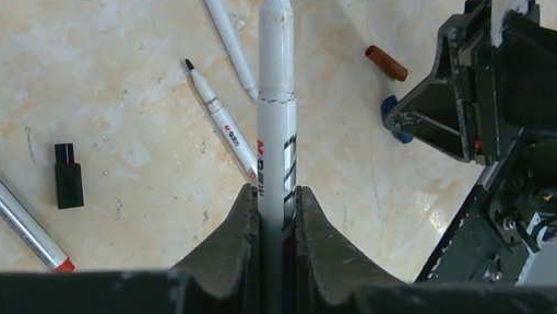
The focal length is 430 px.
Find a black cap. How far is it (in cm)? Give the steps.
Location: (68, 172)
Opposite edges: (66, 143), (70, 207)
Span in pixels = √((70 − 66)² + (207 − 143)²) = 64 px
True span ≈ 3.3 cm
Depth = focal length × true span ÷ span in pixels = 430 × 3.3 ÷ 64 = 22.2 cm
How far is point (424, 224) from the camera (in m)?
0.38
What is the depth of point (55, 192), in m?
0.22
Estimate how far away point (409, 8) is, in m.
0.38
